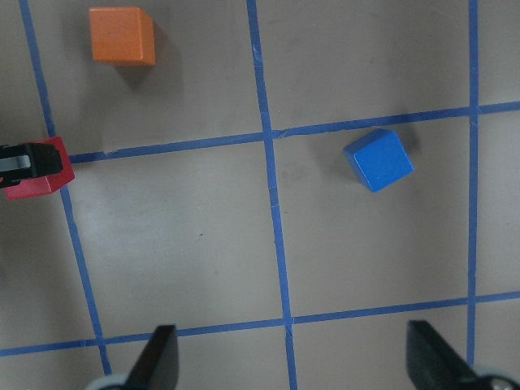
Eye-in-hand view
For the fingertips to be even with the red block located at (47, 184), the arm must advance 21 centimetres.
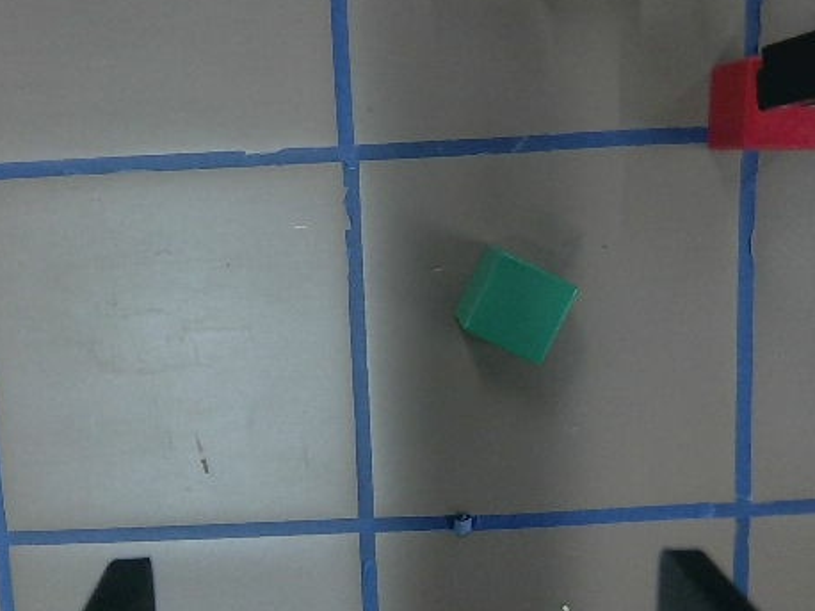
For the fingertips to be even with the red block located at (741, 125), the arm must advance 30 centimetres.
